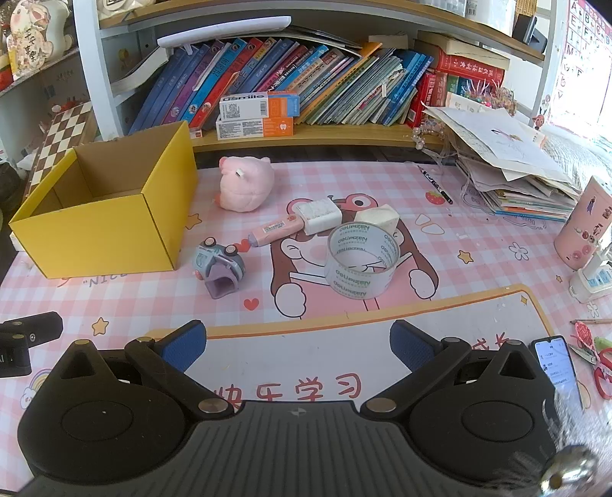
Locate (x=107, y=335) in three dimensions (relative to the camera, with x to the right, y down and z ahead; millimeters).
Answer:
(-218, 94, 266)

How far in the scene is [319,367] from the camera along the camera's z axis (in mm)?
255

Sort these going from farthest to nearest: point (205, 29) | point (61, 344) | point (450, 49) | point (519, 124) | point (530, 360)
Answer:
point (519, 124) → point (450, 49) → point (205, 29) → point (61, 344) → point (530, 360)

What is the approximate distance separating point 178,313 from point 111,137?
0.383 meters

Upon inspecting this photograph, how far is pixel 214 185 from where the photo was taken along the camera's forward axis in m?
0.462

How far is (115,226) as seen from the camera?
0.269m

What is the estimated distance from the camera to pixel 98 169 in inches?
16.30

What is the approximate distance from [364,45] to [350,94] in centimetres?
12.2

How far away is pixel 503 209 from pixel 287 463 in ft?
1.773

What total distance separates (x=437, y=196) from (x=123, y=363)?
0.505 meters

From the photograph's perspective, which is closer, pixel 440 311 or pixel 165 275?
pixel 440 311

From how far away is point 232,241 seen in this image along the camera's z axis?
0.372 m

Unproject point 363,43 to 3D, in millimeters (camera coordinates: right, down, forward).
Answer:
(143, -456, 480)

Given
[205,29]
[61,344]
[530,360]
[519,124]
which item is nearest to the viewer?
[530,360]

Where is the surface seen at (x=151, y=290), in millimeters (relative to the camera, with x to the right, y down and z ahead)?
(-177, 44, 312)

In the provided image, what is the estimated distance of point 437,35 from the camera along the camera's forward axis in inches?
16.83

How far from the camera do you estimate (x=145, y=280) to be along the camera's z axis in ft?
1.055

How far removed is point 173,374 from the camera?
6.8cm

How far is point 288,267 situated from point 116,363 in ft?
0.892

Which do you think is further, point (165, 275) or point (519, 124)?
point (519, 124)

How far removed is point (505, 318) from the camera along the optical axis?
0.282 m

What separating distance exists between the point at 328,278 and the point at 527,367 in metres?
0.259

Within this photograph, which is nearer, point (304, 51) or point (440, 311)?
point (440, 311)
